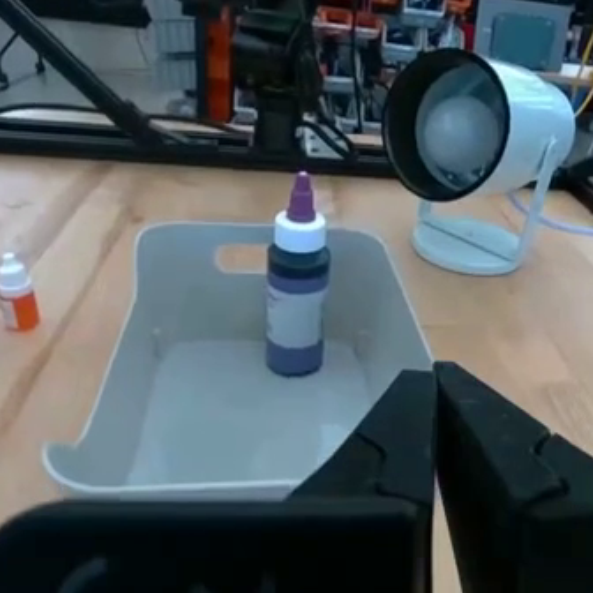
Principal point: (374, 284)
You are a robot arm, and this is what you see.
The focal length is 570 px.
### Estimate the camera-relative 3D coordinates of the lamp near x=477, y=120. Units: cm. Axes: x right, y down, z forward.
(7.7, -12.5, 43.5)

